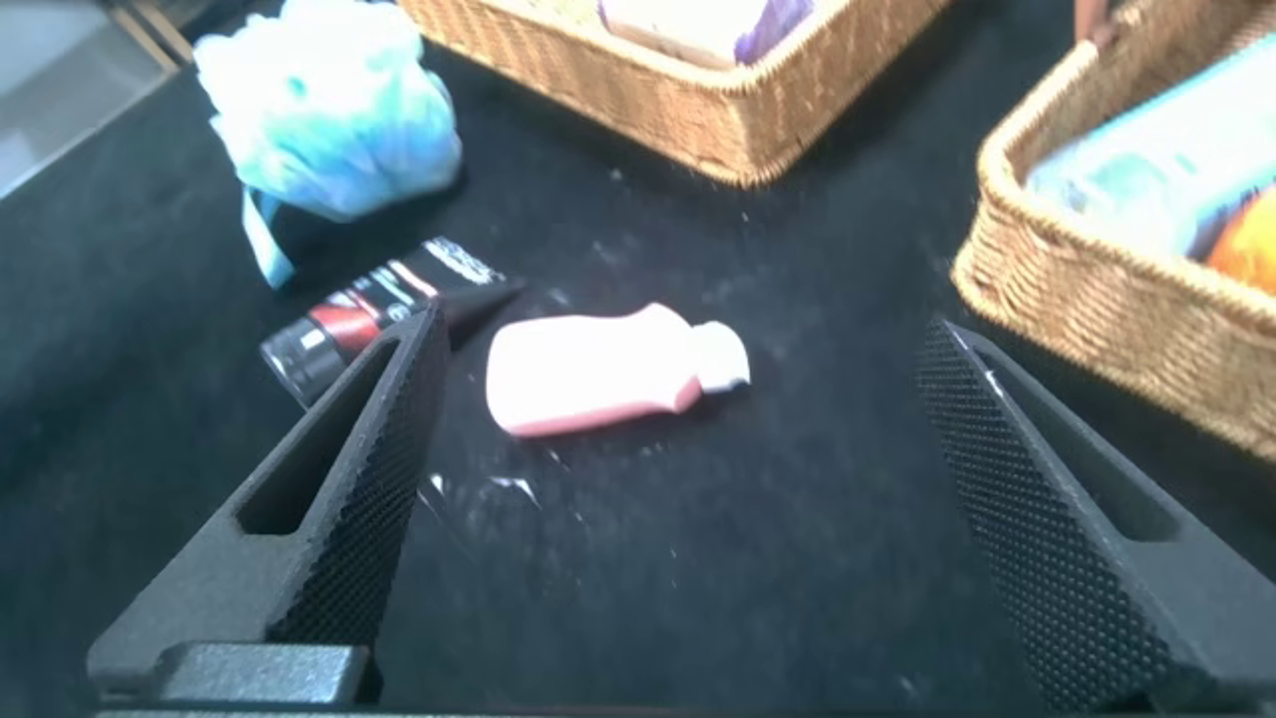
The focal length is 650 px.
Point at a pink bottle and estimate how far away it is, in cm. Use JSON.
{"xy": [587, 371], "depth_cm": 28.7}
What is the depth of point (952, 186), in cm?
31.5
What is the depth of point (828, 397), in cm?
27.9
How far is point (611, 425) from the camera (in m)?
0.301
